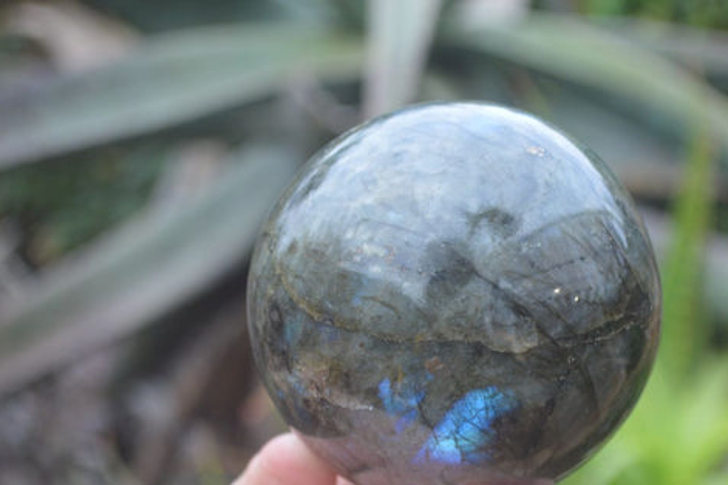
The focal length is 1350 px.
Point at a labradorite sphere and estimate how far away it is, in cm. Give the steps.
Location: (455, 305)
Opposite edges: (251, 308), (659, 301)
Apparent size = √((659 - 251)² + (308 - 301)²) = 408 px
Physical size ≈ 8.5 cm
Distance = focal length · physical size / apparent size = 1350 · 8.5 / 408 = 28.1 cm
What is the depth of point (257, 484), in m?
0.33
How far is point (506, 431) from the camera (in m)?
0.28
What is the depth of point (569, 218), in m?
0.28
